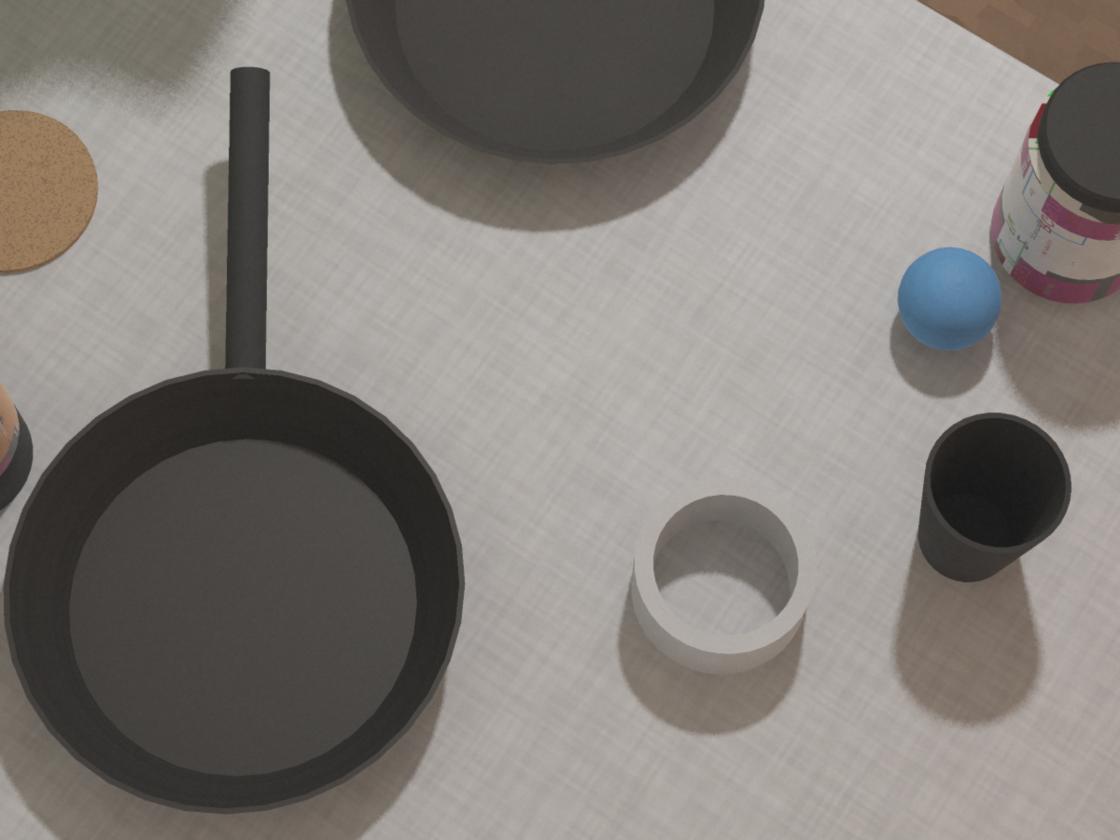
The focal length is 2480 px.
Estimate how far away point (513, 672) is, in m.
1.324
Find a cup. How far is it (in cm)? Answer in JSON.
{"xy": [990, 495], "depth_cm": 134.7}
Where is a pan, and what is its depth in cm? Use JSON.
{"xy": [234, 565], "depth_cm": 133.7}
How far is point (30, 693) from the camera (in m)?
1.272
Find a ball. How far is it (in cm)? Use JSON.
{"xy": [949, 299], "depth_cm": 133.6}
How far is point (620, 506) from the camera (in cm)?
135.4
